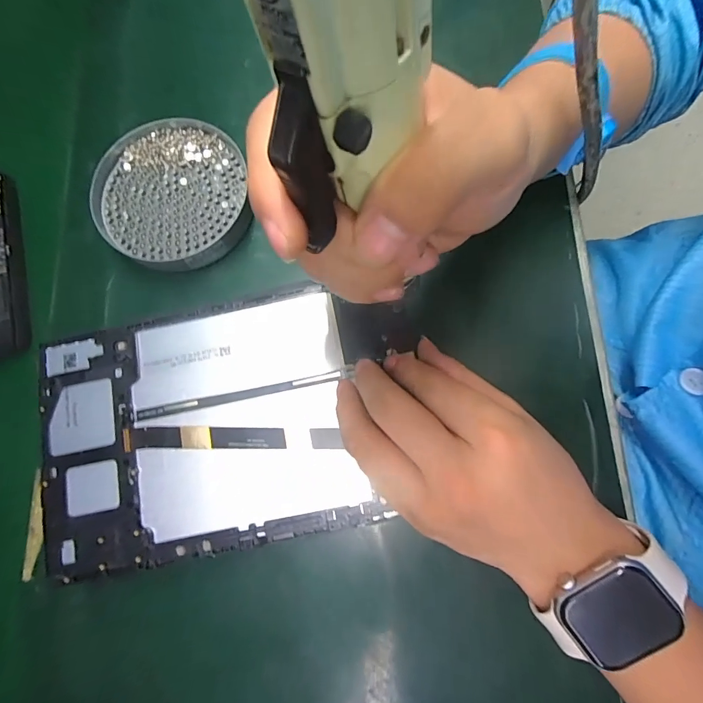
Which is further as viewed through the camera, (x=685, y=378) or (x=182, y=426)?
(x=685, y=378)

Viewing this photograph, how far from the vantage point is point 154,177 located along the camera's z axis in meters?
0.298

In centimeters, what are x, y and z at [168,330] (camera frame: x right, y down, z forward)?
(-12.2, -1.4, 25.9)

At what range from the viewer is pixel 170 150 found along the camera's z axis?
0.299m

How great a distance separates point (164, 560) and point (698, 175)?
56.38 inches

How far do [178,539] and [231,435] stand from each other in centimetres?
6.6

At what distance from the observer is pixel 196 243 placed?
0.936ft

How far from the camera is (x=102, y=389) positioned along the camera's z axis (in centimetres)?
25.1

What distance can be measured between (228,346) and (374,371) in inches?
3.97

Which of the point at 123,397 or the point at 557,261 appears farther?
the point at 557,261

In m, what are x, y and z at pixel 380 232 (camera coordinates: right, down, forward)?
(0.009, -0.037, 0.120)

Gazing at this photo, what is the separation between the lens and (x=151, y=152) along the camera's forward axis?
0.298 meters

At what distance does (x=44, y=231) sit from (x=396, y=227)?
0.318 meters

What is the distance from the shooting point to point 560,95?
0.188 m

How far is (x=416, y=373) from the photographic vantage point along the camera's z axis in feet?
0.683

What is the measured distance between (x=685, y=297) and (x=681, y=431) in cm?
10.1

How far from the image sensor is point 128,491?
23.7cm

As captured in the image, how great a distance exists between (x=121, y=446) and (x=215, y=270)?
0.440 feet

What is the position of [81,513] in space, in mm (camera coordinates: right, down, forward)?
(-163, 98, 236)

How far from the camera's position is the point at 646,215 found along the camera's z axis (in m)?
1.112

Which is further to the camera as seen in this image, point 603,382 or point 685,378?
point 685,378
